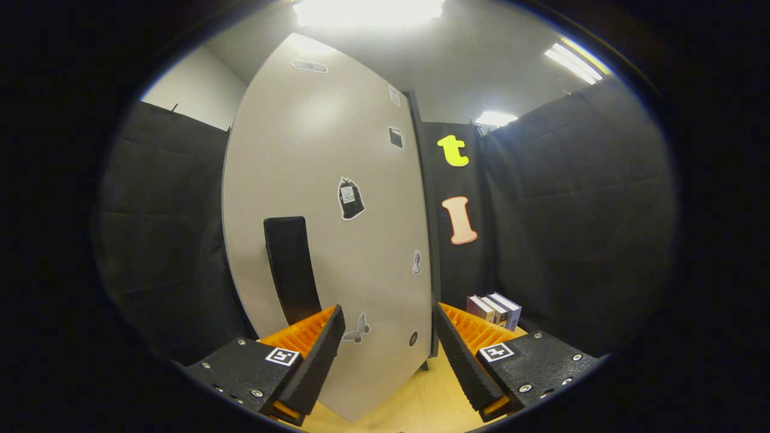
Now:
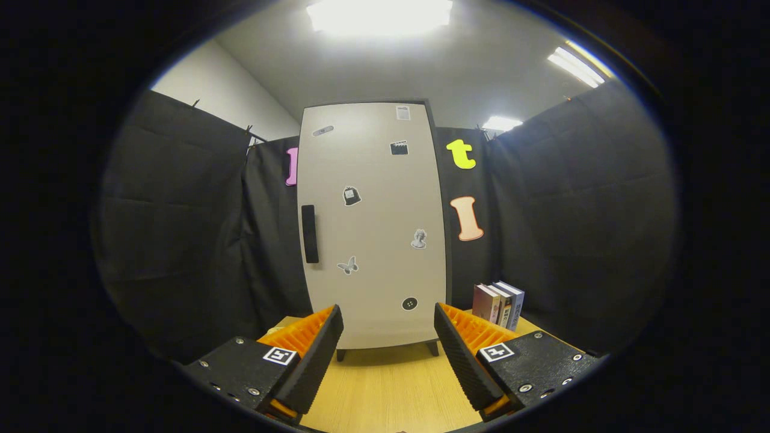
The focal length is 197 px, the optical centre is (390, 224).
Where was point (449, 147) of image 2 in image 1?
[440, 143]
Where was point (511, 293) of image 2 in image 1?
[507, 308]
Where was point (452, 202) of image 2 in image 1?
[444, 203]
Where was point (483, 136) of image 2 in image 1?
[477, 131]
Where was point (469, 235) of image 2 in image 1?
[462, 238]
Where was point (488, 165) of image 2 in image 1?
[481, 163]
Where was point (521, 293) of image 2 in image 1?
[517, 309]
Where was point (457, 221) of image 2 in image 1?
[449, 222]
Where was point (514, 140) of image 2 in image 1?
[510, 136]
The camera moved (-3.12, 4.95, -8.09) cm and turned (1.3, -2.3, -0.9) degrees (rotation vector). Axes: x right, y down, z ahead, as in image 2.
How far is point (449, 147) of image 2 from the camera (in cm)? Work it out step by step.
Match in image 1: (440, 143)
Lens distortion: too large to triangulate
Depth by eye ≈ 159.0 cm
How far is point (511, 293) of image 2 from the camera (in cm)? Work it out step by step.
Match in image 1: (507, 308)
Lens distortion: too large to triangulate
Depth by eye ≈ 54.8 cm
